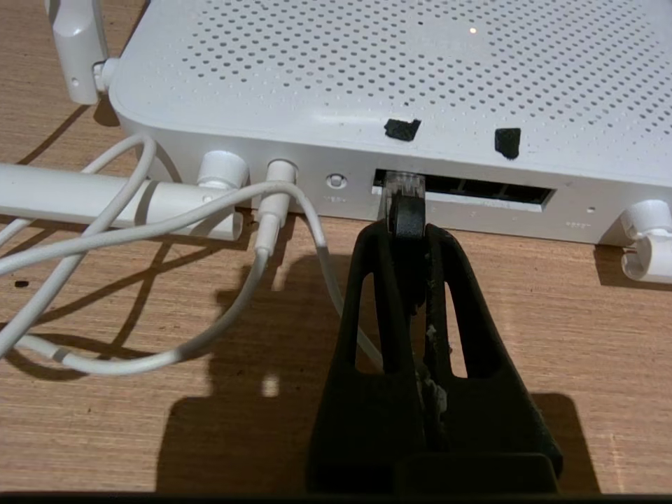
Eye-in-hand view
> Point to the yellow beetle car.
no yellow beetle car in this image
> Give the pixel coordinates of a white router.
422,78
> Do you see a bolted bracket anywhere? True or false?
false
